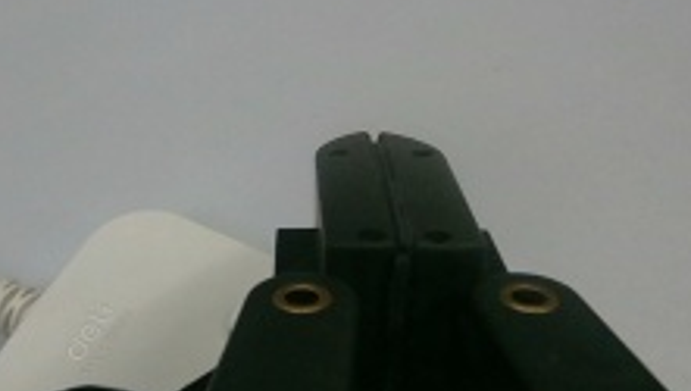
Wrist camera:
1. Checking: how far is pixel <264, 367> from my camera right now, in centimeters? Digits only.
7
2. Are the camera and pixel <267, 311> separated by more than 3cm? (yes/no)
Yes
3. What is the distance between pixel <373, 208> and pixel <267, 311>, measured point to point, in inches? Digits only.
1
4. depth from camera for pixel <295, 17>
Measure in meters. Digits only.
0.25
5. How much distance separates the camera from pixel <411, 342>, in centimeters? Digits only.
9
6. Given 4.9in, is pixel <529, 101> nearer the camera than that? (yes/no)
No
